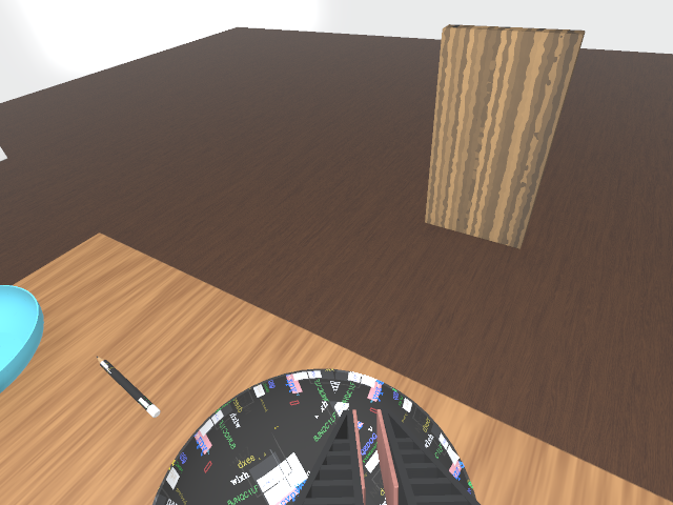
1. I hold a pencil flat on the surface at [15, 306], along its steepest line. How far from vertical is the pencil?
approx. 42°
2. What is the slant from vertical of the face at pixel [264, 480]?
approx. 53°
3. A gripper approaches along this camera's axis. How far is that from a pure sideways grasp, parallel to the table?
approx. 40°
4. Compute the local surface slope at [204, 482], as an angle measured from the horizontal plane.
approx. 53°
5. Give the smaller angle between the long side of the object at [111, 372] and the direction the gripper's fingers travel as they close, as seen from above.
approx. 38°
